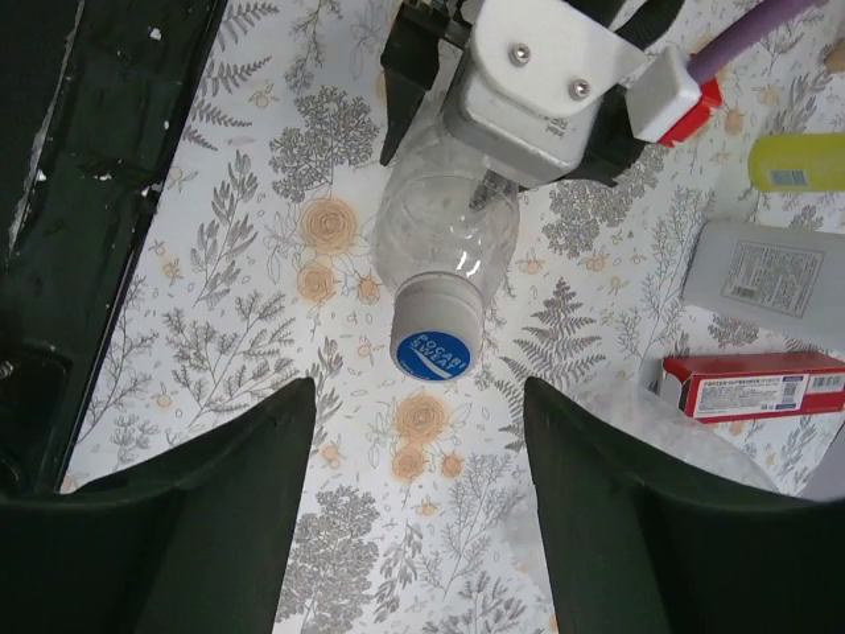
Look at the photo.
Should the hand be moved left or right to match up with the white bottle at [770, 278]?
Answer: right
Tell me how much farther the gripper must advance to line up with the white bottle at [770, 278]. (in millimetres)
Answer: 189 mm
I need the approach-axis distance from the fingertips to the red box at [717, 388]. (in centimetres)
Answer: 16.5 cm
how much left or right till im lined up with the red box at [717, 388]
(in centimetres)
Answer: right by 25.8 cm
